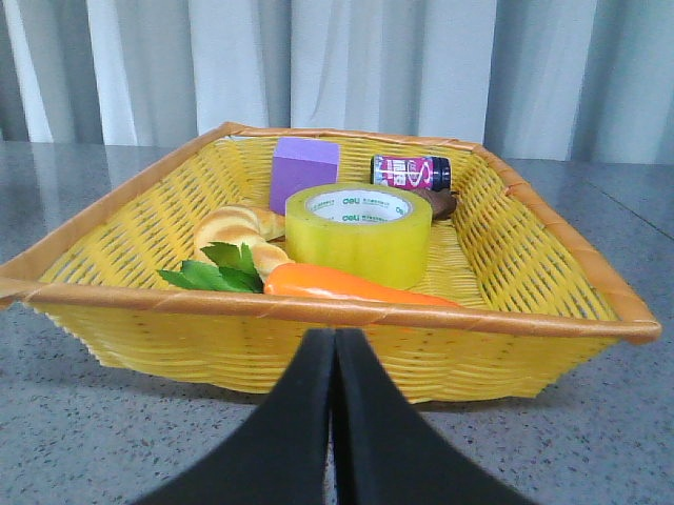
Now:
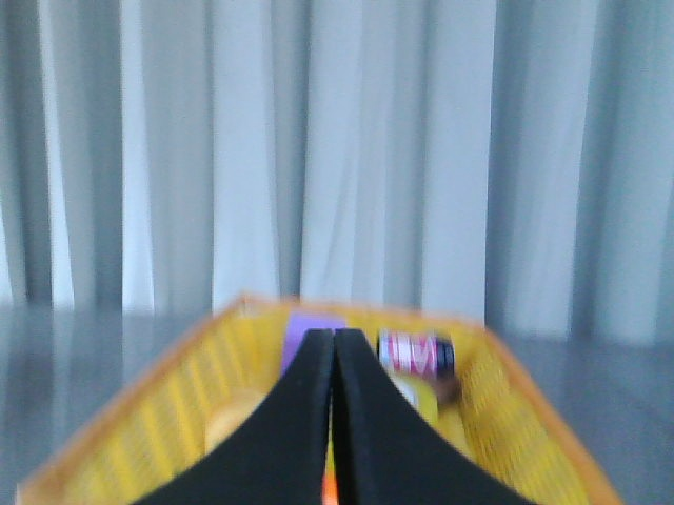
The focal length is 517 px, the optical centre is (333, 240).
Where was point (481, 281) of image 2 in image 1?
[482, 103]
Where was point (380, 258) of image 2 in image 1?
[374, 81]
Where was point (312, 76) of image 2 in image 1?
out of view
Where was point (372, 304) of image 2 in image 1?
[366, 133]
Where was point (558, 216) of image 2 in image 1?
[571, 25]
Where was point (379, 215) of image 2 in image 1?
[373, 30]
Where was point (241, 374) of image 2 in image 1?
[231, 196]
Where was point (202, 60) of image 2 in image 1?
out of view
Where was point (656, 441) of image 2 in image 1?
[650, 245]
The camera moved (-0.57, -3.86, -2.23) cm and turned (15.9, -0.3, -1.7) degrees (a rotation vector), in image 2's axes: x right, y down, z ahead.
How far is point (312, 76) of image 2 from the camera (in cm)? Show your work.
In image 1: out of view, so can't triangulate
Estimated depth ~ 71.7 cm
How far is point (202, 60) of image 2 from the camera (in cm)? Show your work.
In image 1: out of view, so can't triangulate
Estimated depth ~ 73.9 cm
